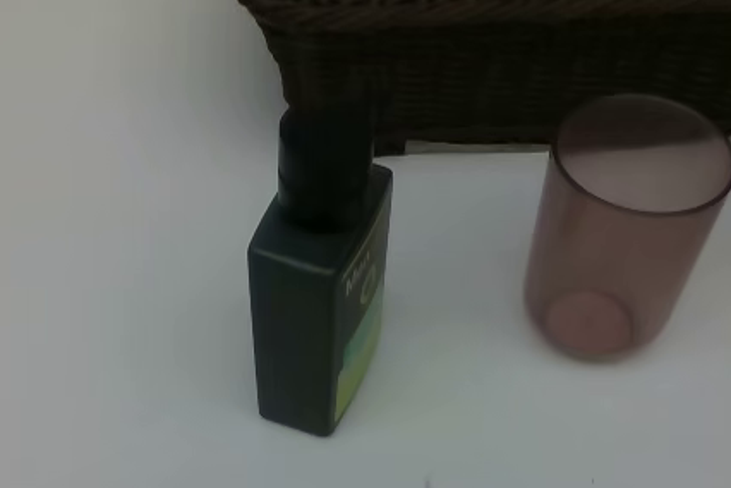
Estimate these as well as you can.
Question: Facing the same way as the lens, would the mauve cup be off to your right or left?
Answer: Right

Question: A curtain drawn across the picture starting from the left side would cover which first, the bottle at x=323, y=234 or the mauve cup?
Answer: The bottle

